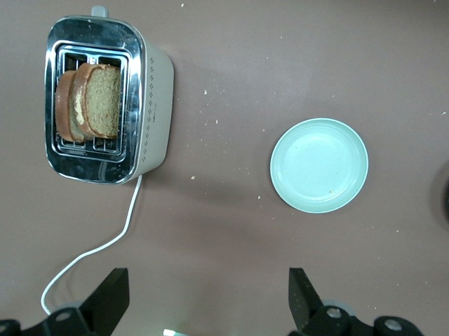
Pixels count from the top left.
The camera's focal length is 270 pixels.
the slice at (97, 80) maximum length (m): 0.100
